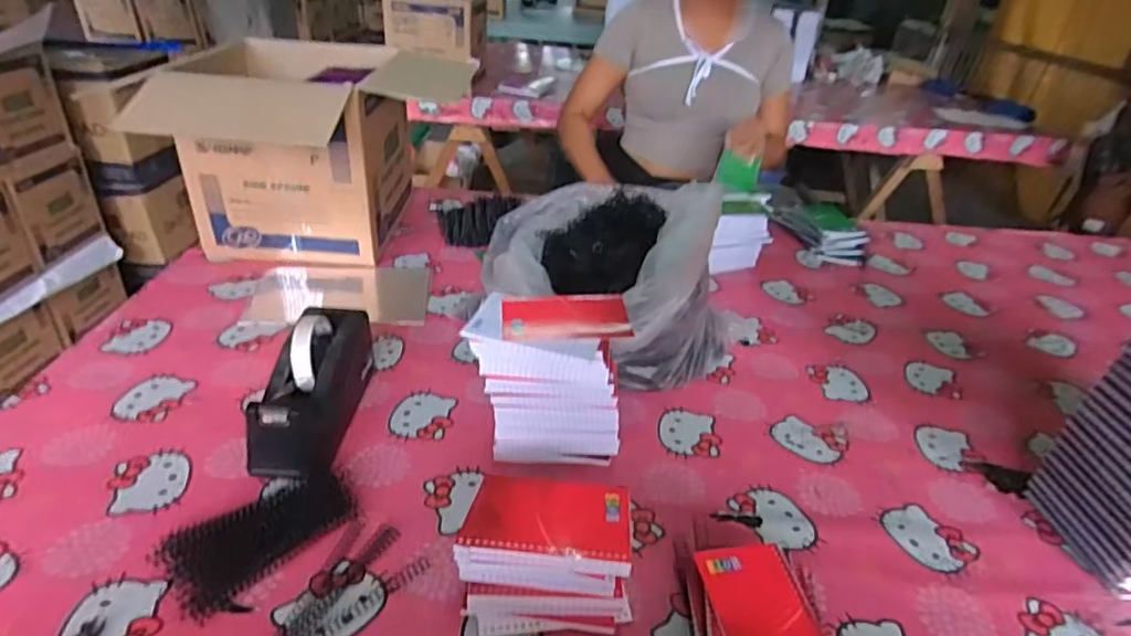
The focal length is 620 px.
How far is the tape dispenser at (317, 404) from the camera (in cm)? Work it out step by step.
Opposite edges: (347, 308), (269, 478)
True size ≈ 20.4 cm
Size in the image = sqrt((347 - 269)^2 + (478 - 308)^2) = 187 px
Depth = focal length * true size / size in the image = 620 * 20.4 / 187 = 67.6 cm
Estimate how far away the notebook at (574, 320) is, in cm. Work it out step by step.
Opposite edges: (501, 320), (628, 317)
True size ≈ 13.1 cm
Size in the image = sqrt((628 - 501)^2 + (320 - 317)^2) = 127 px
Depth = focal length * true size / size in the image = 620 * 13.1 / 127 = 64.0 cm
